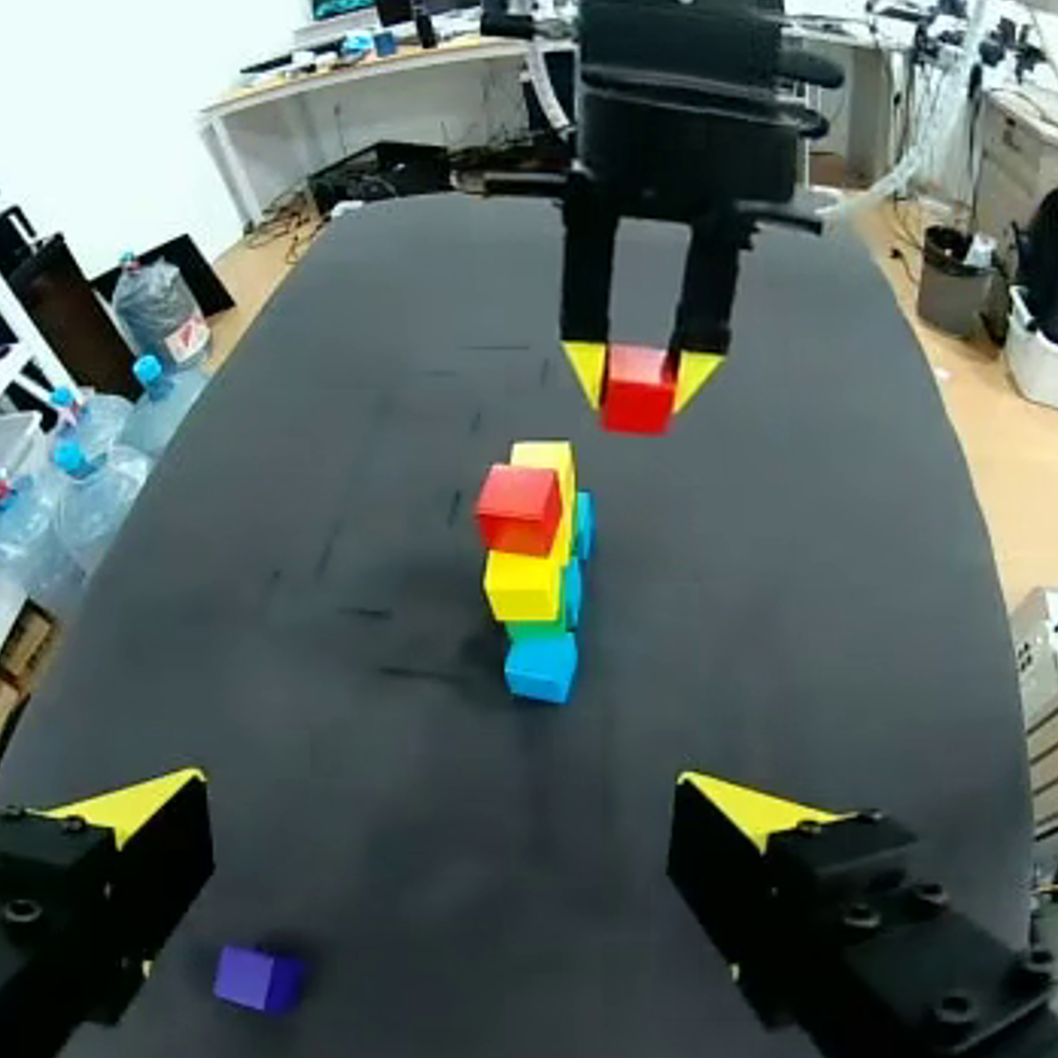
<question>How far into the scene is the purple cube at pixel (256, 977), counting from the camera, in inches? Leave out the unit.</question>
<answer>10.0</answer>
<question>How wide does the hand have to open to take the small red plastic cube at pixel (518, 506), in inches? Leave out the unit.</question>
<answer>1.4</answer>
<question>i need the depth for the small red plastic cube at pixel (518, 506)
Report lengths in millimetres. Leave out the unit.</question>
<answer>273</answer>
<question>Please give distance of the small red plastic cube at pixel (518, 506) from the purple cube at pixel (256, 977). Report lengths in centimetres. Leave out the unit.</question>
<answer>26.0</answer>
